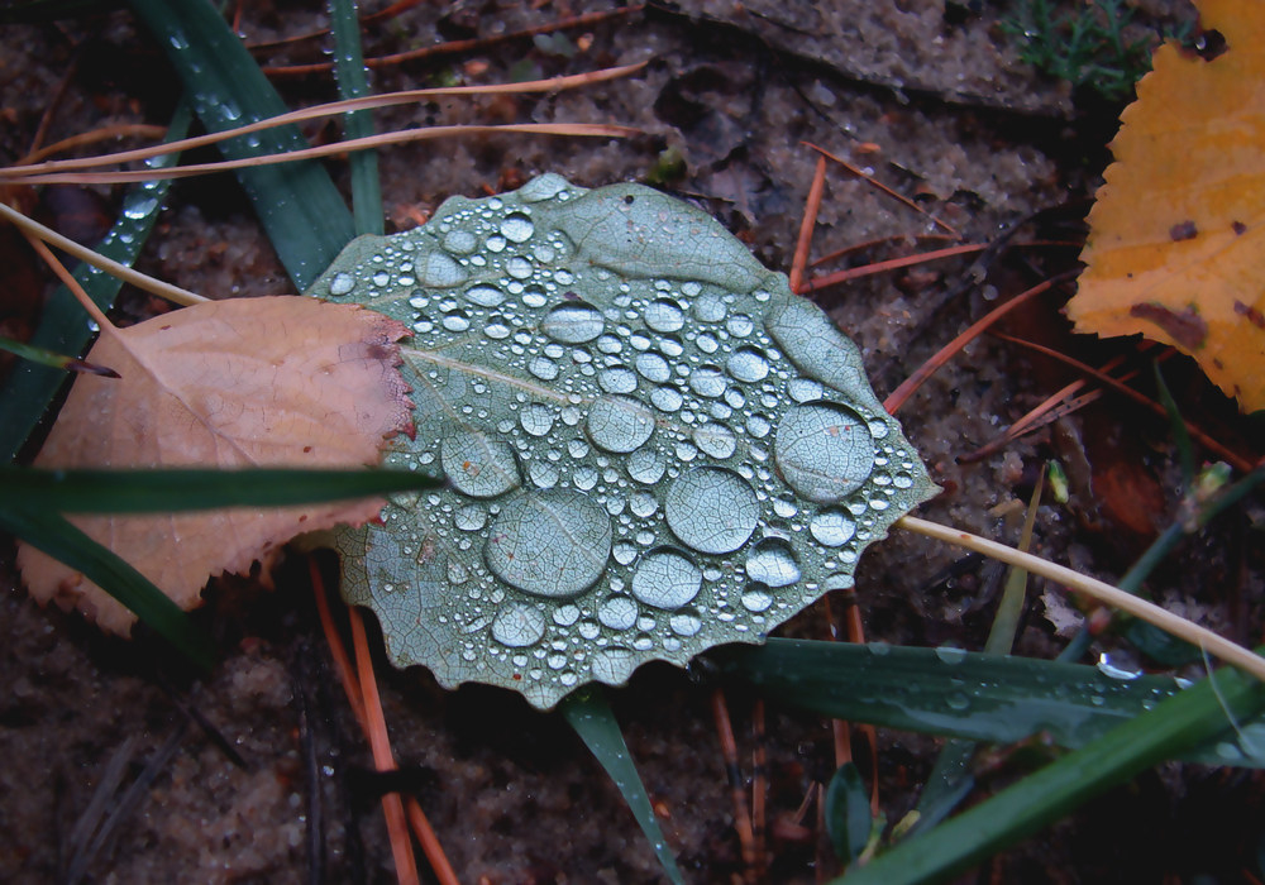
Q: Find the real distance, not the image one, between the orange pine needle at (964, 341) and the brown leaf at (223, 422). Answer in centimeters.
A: approx. 6.0 centimeters
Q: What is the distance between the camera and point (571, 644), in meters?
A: approx. 0.059 meters
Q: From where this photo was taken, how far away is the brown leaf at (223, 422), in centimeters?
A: approx. 6.1 centimeters
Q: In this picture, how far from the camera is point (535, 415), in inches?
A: approx. 2.6 inches
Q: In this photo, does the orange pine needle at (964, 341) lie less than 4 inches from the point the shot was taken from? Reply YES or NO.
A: YES
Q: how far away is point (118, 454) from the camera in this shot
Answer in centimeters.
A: approx. 6.1 centimeters
